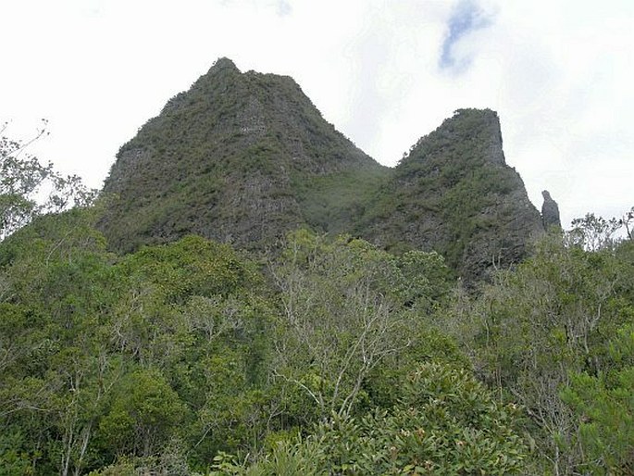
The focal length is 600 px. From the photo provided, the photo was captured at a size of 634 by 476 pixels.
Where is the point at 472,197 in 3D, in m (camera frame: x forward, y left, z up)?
(49.38, -12.74, 3.30)

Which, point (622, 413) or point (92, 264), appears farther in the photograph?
point (92, 264)

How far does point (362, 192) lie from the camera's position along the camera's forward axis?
59281 millimetres

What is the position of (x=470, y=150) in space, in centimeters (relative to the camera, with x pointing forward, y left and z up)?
(5525, -1408, 802)

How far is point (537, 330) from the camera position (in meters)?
15.4

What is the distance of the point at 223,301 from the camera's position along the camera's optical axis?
22656 mm

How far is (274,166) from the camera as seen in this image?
179ft

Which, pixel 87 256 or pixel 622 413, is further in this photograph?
pixel 87 256

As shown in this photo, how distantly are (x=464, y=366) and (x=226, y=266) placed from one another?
515 inches

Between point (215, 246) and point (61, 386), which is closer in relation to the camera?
point (61, 386)

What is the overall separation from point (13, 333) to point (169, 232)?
118 ft

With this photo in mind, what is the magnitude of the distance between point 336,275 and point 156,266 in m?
8.63

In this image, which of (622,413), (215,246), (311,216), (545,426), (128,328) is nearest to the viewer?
(622,413)

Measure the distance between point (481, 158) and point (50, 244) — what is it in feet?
141

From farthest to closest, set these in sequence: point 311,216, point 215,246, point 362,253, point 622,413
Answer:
1. point 311,216
2. point 215,246
3. point 362,253
4. point 622,413

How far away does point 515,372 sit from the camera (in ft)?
55.0

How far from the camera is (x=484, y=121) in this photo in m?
58.1

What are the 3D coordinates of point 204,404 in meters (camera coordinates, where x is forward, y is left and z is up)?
(16.89, 3.16, -4.66)

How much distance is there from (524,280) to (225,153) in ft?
149

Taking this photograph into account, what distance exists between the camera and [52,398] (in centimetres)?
1370

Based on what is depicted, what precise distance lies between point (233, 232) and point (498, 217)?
2061 cm

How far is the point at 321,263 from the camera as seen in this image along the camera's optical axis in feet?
73.7

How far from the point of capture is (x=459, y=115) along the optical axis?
6128cm
